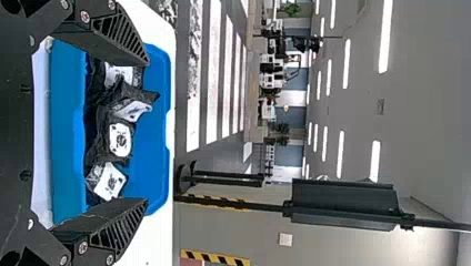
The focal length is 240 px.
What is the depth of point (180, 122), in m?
2.56
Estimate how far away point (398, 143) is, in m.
3.40
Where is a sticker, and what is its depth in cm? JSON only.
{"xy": [120, 131], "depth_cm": 40.3}
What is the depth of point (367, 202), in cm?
165.9
